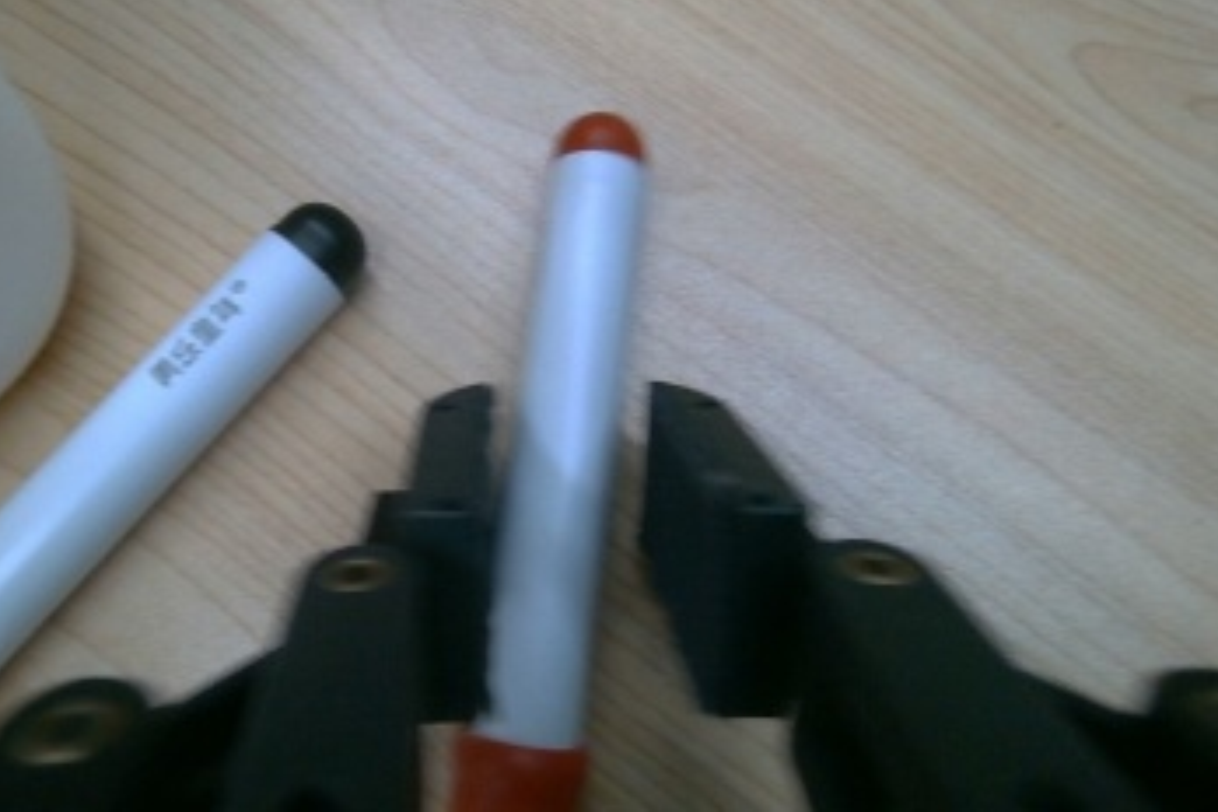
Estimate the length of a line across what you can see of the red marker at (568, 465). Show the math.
Actual size ≈ 1.2 cm
Edge pixels: (511, 460), (612, 470)
Size in the image = √((612 - 511)² + (470 - 460)²) = 101 px
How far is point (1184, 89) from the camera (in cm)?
12.7
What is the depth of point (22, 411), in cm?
11.8
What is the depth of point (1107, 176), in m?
0.123
